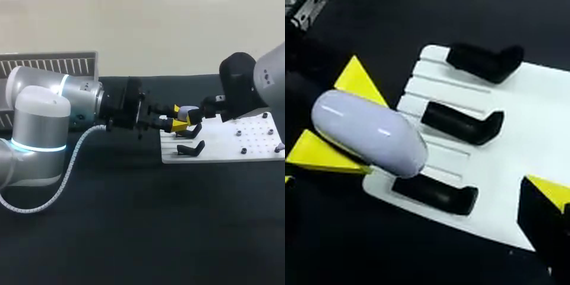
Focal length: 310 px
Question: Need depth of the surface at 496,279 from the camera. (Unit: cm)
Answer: About 22.1 centimeters.

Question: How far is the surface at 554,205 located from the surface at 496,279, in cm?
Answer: About 16.0 centimeters.

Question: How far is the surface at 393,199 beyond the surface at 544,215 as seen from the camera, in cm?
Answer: About 16.1 centimeters.

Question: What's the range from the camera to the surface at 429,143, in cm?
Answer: About 26.6 centimeters.

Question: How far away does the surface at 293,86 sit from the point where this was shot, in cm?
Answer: About 33.3 centimeters.

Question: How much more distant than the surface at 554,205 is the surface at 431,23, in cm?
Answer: About 23.0 centimeters.

